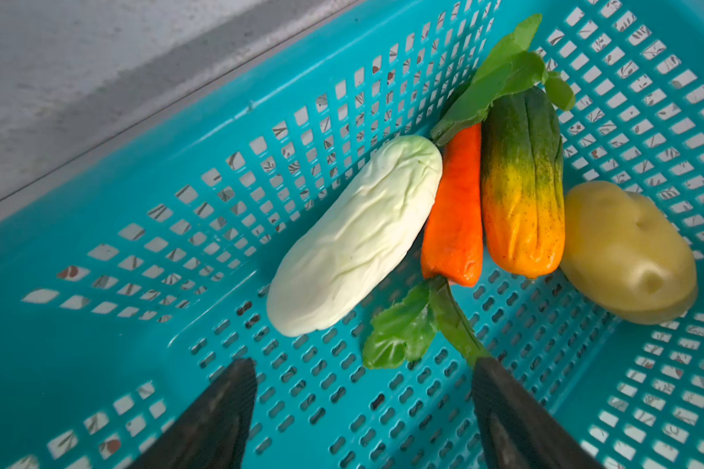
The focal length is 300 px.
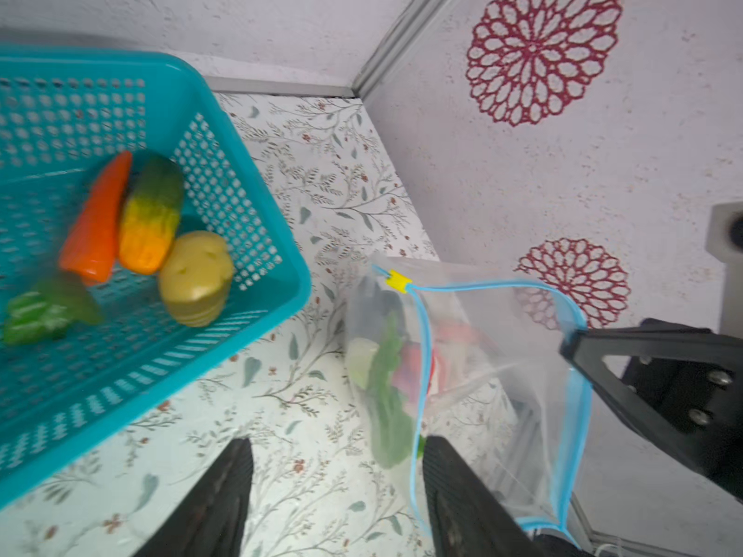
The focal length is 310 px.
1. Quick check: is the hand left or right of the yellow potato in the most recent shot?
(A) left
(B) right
(B)
